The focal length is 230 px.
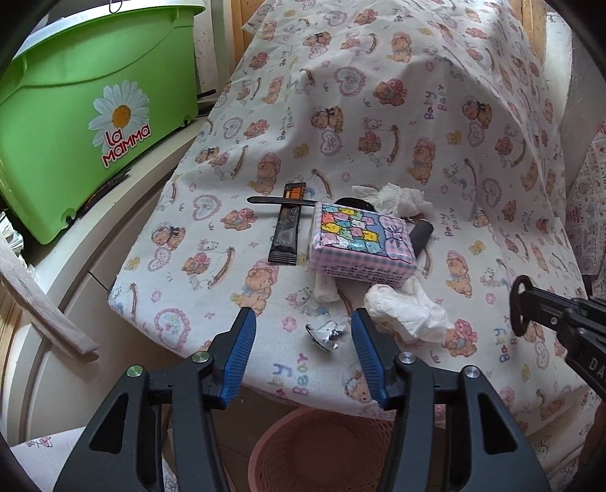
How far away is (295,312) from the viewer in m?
0.15

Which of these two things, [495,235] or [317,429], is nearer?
[495,235]

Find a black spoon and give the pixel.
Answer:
[280,200]

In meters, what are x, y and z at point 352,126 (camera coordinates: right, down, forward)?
(0.052, -0.127, 0.206)

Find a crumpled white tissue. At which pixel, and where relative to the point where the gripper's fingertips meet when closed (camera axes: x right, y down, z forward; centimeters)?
(407, 308), offset (5.9, -0.4, -1.4)

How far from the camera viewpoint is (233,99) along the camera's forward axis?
0.27 meters

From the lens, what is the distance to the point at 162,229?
20.2 cm

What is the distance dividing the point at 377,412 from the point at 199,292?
0.489 feet

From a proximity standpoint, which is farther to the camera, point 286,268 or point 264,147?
point 264,147

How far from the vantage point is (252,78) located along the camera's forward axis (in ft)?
0.86

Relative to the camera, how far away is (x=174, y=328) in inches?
5.61

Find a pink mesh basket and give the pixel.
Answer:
[322,450]

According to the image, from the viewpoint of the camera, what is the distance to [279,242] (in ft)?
0.61

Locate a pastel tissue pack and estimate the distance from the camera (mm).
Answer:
(360, 242), 144 mm

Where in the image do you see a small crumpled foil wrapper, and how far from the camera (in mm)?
(326, 333), 135 mm

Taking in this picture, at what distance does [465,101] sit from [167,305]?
330 millimetres

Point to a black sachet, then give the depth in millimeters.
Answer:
(288,231), 193 millimeters

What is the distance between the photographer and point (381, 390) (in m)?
0.07

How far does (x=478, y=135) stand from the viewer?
17.1 centimetres

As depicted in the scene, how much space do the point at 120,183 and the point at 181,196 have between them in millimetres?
140

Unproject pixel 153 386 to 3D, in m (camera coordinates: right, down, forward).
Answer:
(-0.052, 0.047, 0.060)

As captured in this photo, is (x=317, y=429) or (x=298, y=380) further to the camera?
(x=317, y=429)

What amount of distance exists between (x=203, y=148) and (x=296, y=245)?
0.20 m
